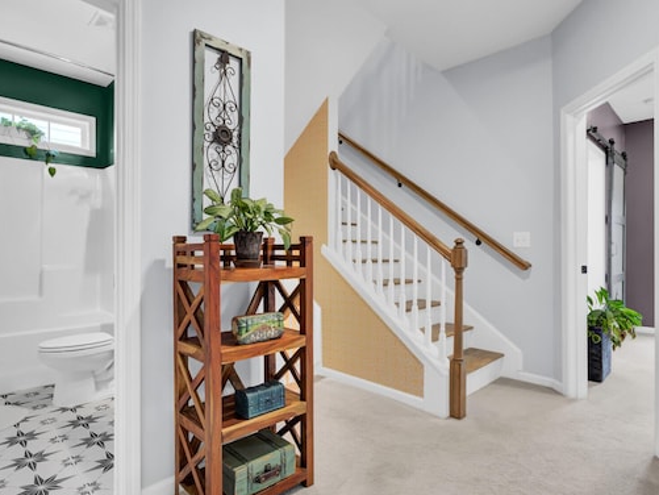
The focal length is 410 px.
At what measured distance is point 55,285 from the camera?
3236 millimetres

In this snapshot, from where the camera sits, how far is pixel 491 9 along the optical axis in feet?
9.29

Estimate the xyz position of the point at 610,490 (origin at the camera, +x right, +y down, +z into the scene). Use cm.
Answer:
(116, 101, 173)

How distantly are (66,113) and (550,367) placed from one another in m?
4.42

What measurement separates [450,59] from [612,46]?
4.49 feet

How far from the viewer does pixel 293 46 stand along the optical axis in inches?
108

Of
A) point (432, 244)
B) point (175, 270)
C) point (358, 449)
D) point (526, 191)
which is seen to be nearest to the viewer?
point (175, 270)

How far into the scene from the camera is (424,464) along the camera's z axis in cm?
191

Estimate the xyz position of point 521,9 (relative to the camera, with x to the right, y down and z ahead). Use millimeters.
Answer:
(1272, -1580, 2827)

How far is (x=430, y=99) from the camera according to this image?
387 cm

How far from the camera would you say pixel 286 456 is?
162 cm

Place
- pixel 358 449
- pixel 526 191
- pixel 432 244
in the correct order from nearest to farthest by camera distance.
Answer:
1. pixel 358 449
2. pixel 432 244
3. pixel 526 191

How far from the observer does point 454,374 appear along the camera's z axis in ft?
8.06

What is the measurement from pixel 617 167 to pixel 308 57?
12.8ft

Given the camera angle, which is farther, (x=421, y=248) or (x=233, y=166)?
(x=421, y=248)

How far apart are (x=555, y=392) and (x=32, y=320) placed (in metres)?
3.95

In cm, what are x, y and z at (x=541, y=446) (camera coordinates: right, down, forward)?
(107, 101, 211)

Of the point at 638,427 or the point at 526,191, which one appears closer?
the point at 638,427

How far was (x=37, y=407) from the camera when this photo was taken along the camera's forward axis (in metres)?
2.54

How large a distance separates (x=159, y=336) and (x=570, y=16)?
3.25 meters

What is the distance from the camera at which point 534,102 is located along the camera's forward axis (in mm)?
3207

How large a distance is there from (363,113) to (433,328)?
2.37 meters

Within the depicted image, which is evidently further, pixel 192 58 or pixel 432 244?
pixel 432 244
